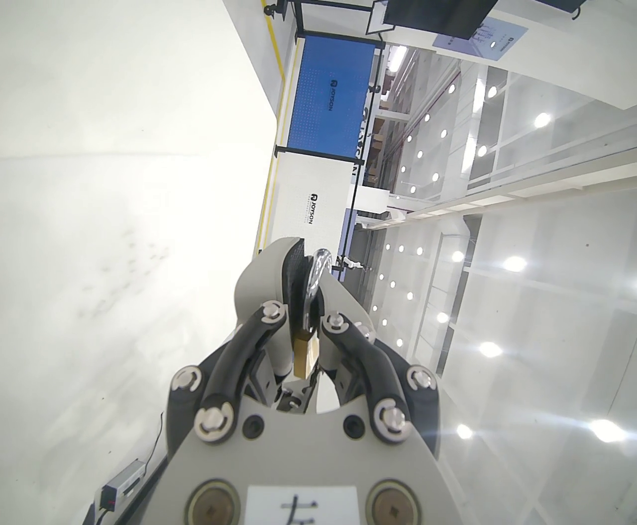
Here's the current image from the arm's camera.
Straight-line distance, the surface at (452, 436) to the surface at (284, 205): 6.69 metres.
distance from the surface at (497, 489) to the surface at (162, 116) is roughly 7.64 metres
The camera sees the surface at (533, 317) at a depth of 4.60 metres.
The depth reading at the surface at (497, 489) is 4.42 metres.
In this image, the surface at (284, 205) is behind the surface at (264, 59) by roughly 1.24 metres.
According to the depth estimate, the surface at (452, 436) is 5.51 metres from the camera.
